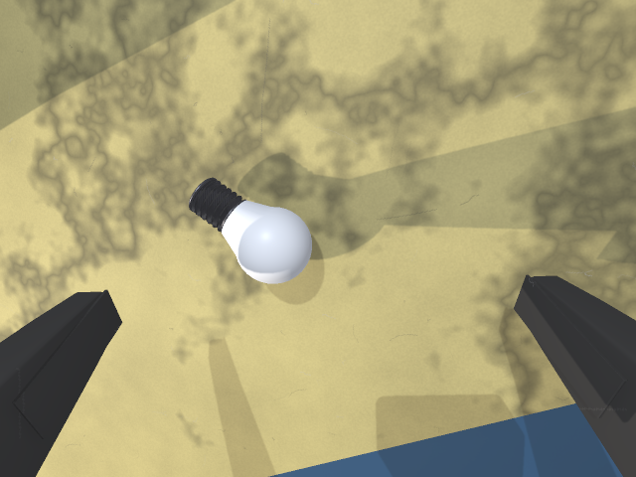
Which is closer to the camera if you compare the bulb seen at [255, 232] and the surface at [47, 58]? The bulb seen at [255, 232]
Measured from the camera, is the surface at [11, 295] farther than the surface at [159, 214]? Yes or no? Yes
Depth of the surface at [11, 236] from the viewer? Approximately 14.7 cm
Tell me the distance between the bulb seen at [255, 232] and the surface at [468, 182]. Approximately 6.9 cm
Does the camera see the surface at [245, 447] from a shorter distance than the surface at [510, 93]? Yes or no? No
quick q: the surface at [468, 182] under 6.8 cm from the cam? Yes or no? No
